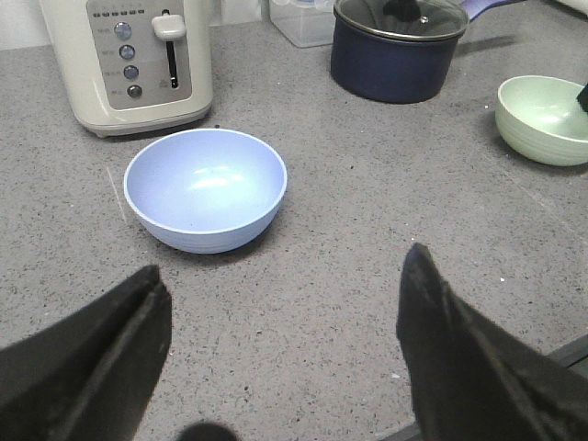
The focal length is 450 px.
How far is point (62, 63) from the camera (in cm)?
43.2
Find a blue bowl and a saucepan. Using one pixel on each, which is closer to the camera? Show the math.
Blue bowl: at (205, 188), depth ≈ 42.9 cm
Saucepan: at (392, 50), depth ≈ 53.5 cm
Depths: 42.9 < 53.5
Answer: blue bowl
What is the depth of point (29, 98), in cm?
54.2
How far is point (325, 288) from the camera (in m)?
0.370
